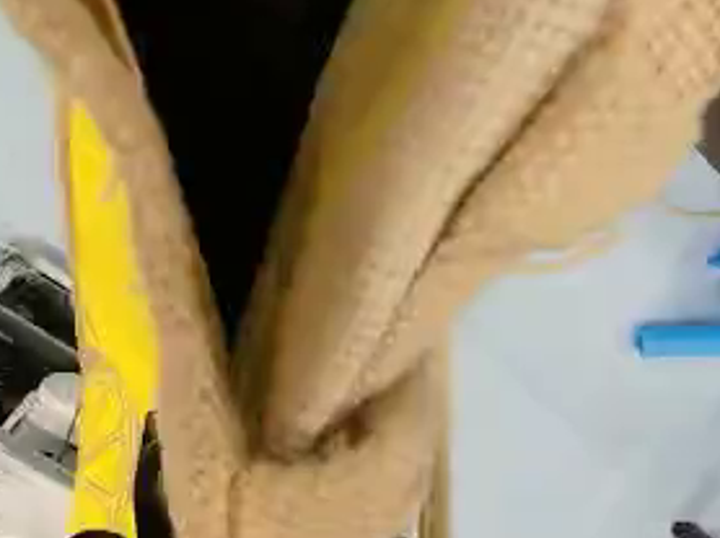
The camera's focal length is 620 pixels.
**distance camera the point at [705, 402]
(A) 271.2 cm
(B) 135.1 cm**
B

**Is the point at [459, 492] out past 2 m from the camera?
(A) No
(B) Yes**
A

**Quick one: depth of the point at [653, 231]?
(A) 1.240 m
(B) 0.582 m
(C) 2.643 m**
A

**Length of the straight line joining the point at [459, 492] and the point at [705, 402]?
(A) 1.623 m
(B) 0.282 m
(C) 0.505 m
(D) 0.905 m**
C

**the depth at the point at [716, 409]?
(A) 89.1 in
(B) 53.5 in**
B

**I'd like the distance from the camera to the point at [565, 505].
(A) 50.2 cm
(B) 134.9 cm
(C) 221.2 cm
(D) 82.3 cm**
B

